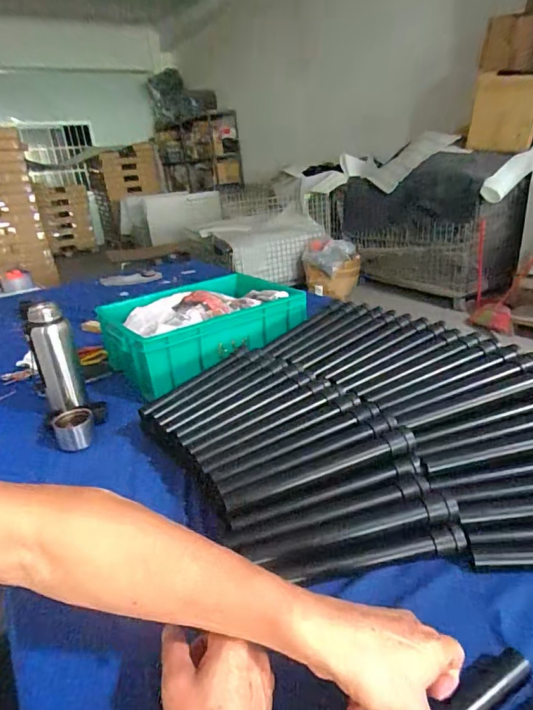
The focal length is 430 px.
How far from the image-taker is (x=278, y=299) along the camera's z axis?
3.025 feet

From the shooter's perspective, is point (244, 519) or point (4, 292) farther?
point (4, 292)

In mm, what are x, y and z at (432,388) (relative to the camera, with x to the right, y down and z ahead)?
(241, 51, 620)

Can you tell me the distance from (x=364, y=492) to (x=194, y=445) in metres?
0.238

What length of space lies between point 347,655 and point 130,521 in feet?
0.595

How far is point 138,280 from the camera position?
172.9 centimetres

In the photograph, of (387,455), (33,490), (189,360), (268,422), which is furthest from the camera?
(189,360)

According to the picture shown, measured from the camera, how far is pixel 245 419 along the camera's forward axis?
637 mm

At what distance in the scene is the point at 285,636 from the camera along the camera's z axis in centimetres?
29.5

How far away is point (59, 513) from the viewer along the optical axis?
0.315 metres

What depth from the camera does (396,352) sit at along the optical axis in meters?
0.729

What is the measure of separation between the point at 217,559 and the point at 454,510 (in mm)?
287

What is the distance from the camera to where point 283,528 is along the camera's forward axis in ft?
1.559

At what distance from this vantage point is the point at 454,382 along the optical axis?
24.43 inches

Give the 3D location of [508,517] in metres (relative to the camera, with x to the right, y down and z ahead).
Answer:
(0.267, 0.180, 0.469)

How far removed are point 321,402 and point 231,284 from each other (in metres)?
0.571

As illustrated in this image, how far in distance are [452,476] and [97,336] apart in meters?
1.025

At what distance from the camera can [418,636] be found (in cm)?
31.0

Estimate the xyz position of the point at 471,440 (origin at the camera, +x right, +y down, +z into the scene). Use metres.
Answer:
(0.263, 0.111, 0.546)

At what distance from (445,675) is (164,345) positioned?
0.631 metres

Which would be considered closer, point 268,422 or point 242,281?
point 268,422

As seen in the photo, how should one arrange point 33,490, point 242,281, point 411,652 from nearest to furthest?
point 411,652
point 33,490
point 242,281

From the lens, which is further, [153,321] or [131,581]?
[153,321]
